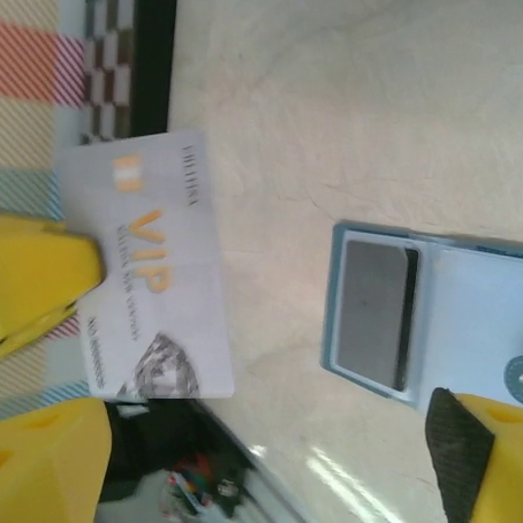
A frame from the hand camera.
Along the line the hand is pointing, how far ahead of the fingertips does the silver card lie? Answer: Around 58 mm forward.
Determine the left-right offset of the silver card from the fingertips. Answer: Looks like 39 mm left.
